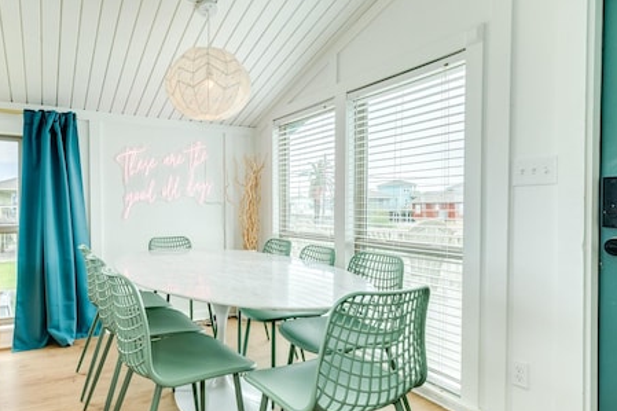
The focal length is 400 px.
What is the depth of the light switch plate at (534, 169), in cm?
182.3
